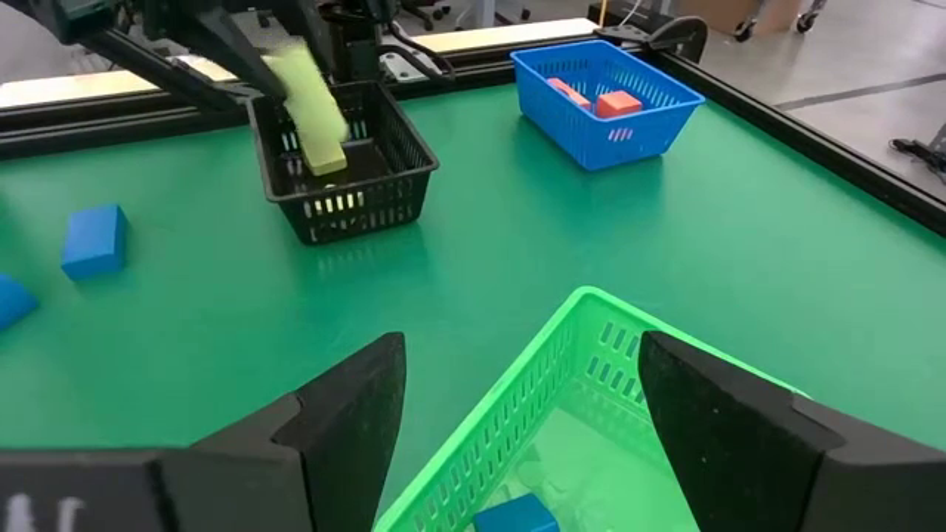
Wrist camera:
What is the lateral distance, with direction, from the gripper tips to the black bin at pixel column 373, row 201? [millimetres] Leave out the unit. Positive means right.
-78

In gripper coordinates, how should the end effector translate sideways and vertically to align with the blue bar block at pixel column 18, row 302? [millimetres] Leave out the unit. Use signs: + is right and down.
[-278, 60]

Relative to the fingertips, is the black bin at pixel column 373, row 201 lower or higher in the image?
higher

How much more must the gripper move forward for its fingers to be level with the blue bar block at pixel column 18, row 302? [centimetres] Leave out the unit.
15.6

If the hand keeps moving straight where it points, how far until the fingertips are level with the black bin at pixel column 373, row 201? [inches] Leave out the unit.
8.4

